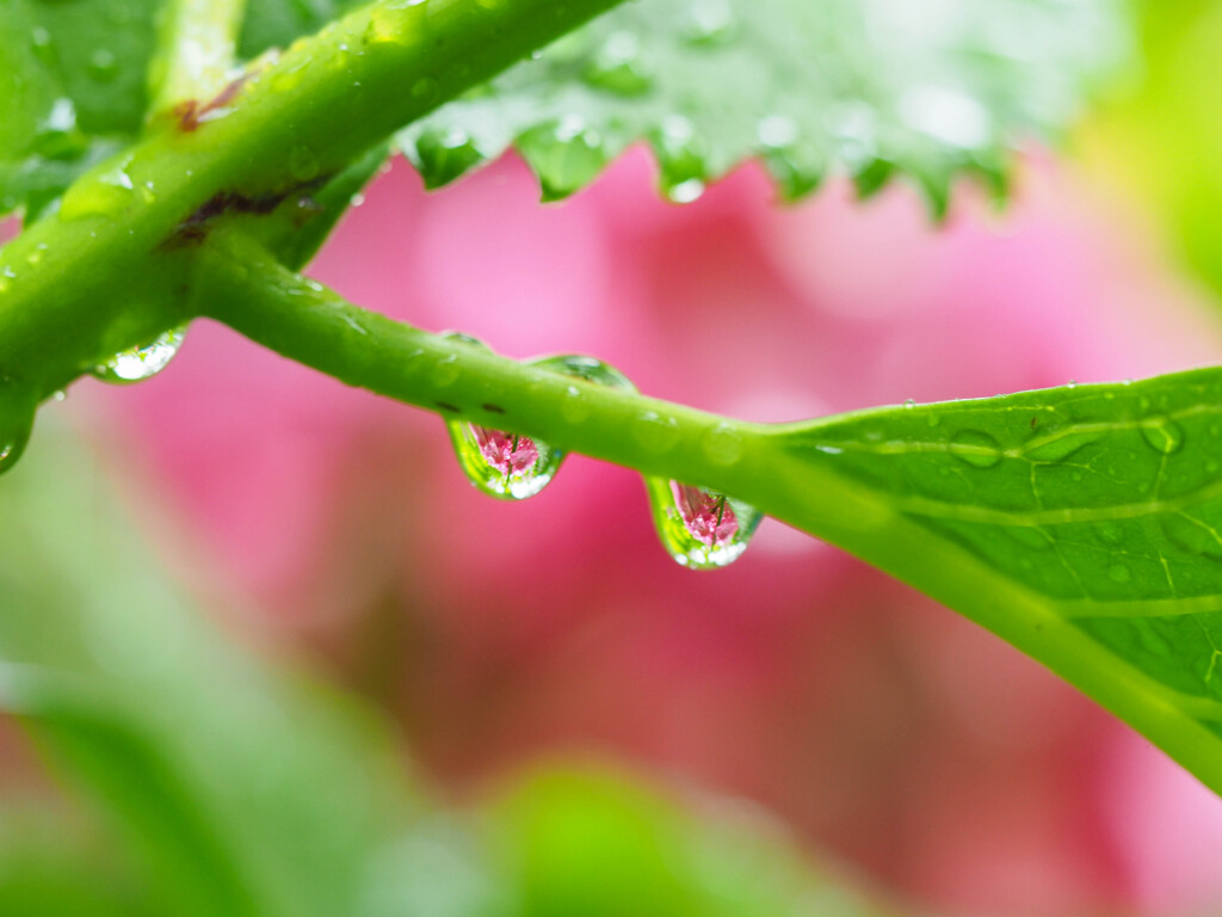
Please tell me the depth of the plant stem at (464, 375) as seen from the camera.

6cm

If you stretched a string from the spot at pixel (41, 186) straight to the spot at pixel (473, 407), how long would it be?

2cm

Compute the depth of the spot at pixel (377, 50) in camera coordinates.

6cm

